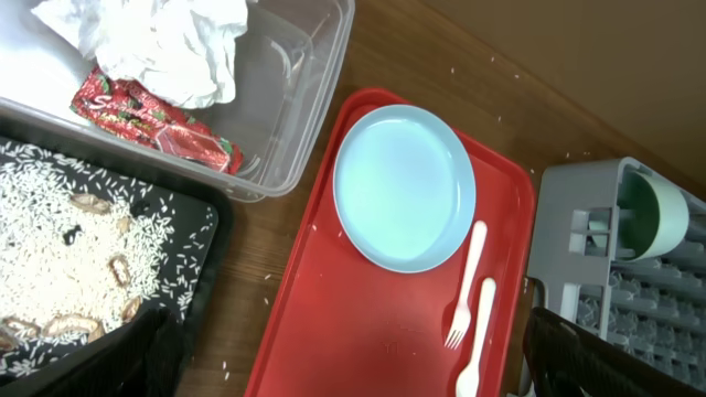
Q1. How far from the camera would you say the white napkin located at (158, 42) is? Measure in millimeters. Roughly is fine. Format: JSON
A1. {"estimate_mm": 281}

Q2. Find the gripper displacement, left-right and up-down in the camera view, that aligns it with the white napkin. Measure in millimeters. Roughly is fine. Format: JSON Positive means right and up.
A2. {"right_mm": -155, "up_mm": 60}

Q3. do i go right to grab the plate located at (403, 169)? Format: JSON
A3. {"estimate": true}

